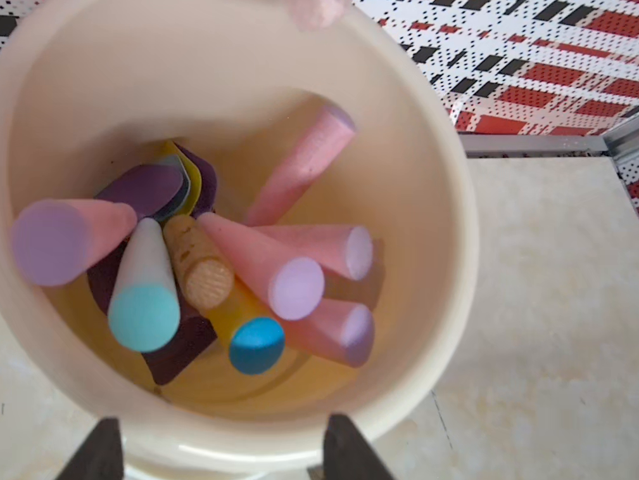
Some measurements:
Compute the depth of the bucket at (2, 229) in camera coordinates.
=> 12.1 cm
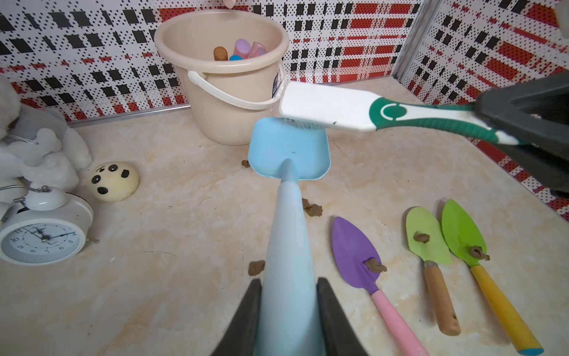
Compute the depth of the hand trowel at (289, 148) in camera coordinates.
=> 17.3 cm
